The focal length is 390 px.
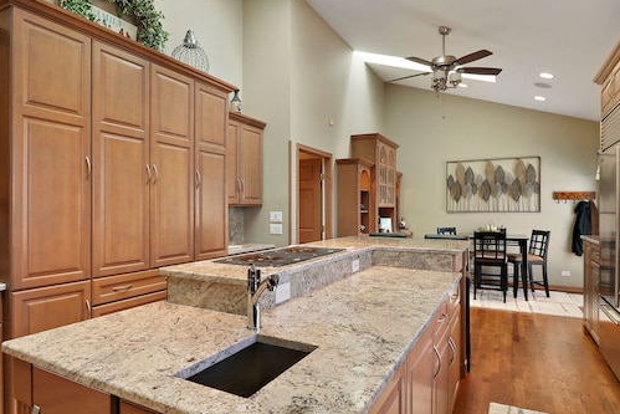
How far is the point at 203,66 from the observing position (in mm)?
3784

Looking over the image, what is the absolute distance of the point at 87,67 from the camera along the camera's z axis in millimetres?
2404

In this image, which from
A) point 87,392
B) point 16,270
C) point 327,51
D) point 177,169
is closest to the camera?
point 87,392

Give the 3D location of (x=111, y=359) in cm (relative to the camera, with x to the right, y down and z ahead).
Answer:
(-55, 43, 108)

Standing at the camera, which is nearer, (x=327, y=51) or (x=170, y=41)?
(x=170, y=41)

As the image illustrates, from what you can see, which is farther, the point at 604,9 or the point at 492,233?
the point at 492,233

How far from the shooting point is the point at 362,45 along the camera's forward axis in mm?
6098

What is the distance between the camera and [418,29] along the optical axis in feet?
15.6

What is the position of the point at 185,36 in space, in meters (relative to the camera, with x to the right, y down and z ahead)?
(-1.19, -1.63, 3.75)

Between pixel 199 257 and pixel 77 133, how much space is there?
1.37 m

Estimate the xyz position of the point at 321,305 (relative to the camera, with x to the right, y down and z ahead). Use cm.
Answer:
(5, 42, 169)

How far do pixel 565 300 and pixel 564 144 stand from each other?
8.84ft

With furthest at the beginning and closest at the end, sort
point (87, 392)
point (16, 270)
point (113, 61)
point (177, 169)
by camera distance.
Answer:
point (177, 169)
point (113, 61)
point (16, 270)
point (87, 392)

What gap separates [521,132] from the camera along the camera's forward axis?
711 centimetres

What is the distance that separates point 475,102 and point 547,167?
1721 millimetres

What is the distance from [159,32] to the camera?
3.11 metres

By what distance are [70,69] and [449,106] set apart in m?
6.83

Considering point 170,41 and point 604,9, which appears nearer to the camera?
point 604,9

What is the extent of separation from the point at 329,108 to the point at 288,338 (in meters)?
4.76

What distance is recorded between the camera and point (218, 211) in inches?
138

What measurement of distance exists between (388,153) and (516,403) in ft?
15.8

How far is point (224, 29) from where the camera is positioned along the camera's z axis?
4417 millimetres

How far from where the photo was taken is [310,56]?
503 centimetres
